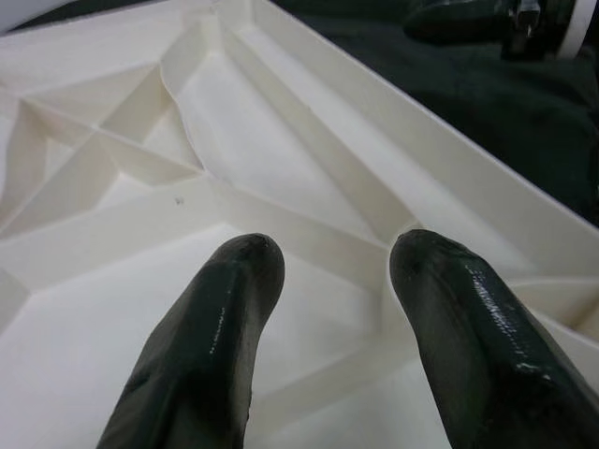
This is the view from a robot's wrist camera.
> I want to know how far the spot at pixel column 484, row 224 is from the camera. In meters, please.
roughly 0.171 meters
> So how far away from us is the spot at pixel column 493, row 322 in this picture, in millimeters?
roughly 61 millimeters
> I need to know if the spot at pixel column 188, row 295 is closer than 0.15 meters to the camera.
yes
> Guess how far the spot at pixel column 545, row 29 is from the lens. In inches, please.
roughly 8.8 inches
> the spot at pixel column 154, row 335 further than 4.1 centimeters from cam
yes
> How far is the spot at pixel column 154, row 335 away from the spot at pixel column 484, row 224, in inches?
roughly 6.0 inches
